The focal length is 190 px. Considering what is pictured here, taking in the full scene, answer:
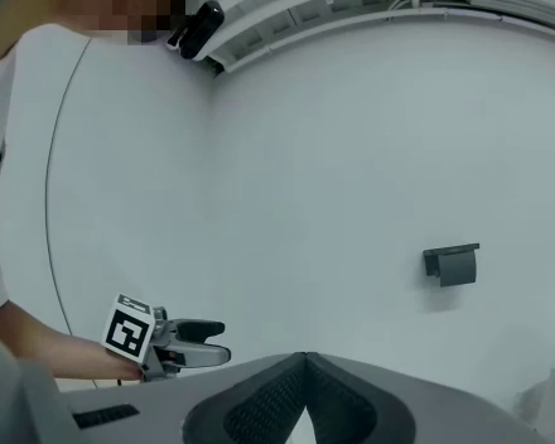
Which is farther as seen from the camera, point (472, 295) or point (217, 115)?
point (217, 115)

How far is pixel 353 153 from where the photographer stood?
2.652 feet

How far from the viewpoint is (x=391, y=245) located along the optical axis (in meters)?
0.659

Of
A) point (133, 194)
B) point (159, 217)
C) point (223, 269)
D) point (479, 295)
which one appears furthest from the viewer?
point (223, 269)

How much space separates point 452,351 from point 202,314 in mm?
1191

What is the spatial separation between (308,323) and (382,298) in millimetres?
343

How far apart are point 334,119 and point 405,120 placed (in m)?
0.332

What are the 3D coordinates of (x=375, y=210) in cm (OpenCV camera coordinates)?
(39.2, -5.9, 71.8)

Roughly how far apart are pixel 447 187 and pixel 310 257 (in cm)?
64.7

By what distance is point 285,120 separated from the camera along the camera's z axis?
1024mm

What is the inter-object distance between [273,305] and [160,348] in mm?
686

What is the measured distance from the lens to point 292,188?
0.919m

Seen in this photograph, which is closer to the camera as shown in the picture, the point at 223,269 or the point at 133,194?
the point at 133,194

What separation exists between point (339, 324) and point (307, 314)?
0.152m

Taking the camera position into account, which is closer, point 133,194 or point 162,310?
point 162,310

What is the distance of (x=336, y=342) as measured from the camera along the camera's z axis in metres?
0.677

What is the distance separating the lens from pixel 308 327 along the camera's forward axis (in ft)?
2.459

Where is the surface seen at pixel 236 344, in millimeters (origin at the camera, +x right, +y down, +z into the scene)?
(-245, 663, 911)

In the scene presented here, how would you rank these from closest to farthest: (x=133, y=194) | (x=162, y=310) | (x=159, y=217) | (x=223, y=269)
(x=162, y=310) < (x=133, y=194) < (x=159, y=217) < (x=223, y=269)

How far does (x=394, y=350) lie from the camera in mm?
560

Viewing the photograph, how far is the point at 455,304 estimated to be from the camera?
1.606ft

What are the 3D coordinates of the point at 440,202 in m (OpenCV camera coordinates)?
(0.630, -0.104, 0.597)

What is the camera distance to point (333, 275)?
0.744 metres
